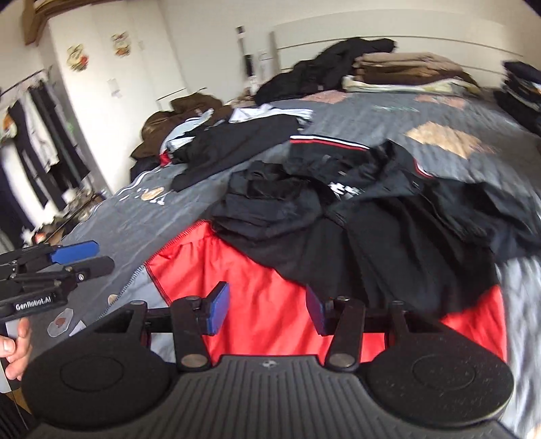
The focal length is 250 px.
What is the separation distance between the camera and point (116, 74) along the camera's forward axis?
150.2cm

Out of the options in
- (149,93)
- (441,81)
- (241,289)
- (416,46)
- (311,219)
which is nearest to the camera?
(241,289)

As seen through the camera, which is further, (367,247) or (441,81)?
(441,81)

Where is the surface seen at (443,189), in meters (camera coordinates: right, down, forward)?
(0.280, -0.061, 0.327)

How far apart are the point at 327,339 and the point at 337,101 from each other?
1.009 meters

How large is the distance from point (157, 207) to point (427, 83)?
122.6 cm

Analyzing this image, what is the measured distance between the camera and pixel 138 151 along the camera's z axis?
45.89 inches

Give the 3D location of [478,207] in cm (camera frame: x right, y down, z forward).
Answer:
(31.3, -3.0, 27.5)

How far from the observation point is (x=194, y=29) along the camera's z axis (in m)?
1.669

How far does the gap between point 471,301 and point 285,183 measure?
1.097 ft

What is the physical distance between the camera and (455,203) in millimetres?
301

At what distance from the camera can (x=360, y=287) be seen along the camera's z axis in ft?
0.810

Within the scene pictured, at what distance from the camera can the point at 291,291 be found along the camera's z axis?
0.894 ft

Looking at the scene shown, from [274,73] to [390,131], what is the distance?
1456mm

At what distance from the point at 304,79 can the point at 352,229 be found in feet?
3.797

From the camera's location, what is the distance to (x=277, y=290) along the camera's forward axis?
0.912 feet

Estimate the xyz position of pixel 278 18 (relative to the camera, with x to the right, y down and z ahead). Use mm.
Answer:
(78, -1507, 1343)

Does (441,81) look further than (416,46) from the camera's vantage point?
No

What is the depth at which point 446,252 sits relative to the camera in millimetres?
247

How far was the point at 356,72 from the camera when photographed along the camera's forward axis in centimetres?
101.1

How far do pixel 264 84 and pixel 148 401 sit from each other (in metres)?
1.576

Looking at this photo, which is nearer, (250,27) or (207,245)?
(207,245)

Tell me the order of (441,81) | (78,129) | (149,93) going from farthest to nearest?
(149,93) → (78,129) → (441,81)
